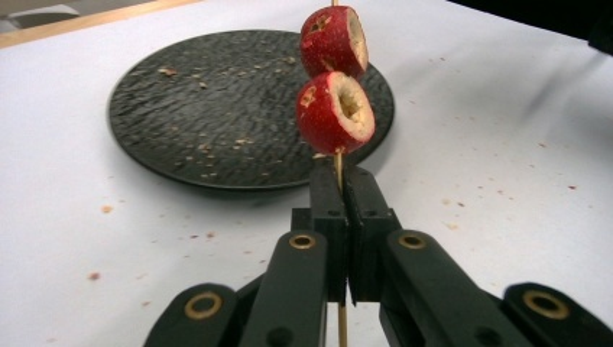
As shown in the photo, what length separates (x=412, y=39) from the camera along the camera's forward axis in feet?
1.218

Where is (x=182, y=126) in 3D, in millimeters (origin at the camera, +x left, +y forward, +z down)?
(87, 219, -33)

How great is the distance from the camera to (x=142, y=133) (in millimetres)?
202

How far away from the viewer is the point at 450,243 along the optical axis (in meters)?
0.180

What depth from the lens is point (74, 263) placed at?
15.9 centimetres

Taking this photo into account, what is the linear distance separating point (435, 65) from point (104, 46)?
0.341 metres

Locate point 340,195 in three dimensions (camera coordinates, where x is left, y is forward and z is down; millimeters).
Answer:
(-9, 87, 6)

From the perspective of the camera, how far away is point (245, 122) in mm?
231

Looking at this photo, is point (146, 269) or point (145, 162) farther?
point (145, 162)

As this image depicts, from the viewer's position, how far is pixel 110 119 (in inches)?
7.97

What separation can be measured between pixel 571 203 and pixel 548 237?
0.137ft

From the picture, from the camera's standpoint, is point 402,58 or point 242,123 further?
point 402,58

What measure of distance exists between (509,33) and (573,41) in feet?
0.250

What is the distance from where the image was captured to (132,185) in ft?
0.645

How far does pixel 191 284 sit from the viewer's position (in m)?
0.156

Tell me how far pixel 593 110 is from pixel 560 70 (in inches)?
3.05
